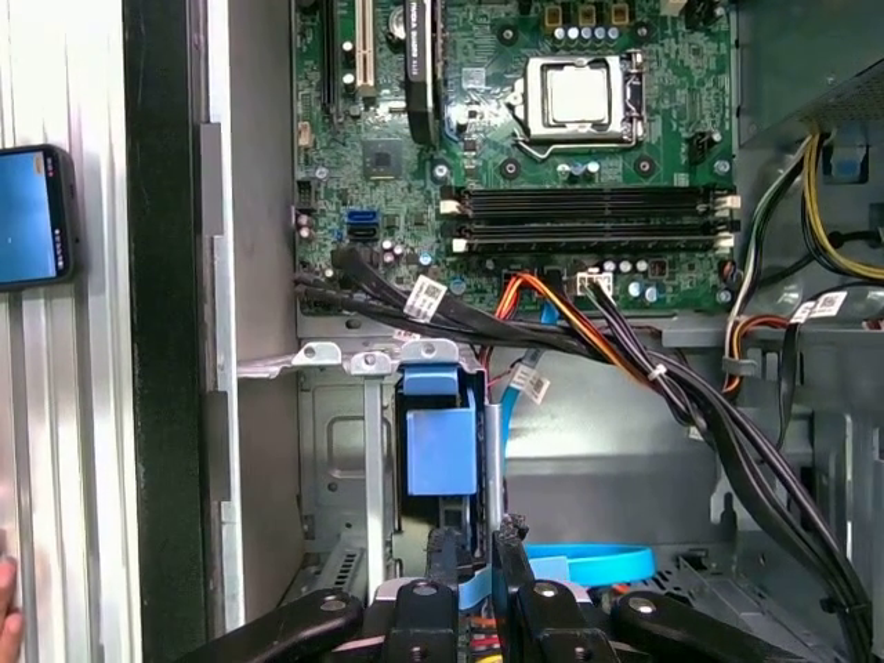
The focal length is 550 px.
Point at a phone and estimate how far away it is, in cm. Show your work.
Location: (31, 213)
Endpoints: (38, 145), (38, 285)
Size in the image = 285 - 145 = 140 px
Real size ≈ 7.9 cm
Distance from the camera = focal length · real size / size in the image = 550 · 7.9 / 140 = 31.0 cm
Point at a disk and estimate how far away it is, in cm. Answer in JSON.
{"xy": [442, 448], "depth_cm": 16.7}
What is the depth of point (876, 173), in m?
0.313
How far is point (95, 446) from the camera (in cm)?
32.6
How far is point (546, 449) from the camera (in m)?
0.325
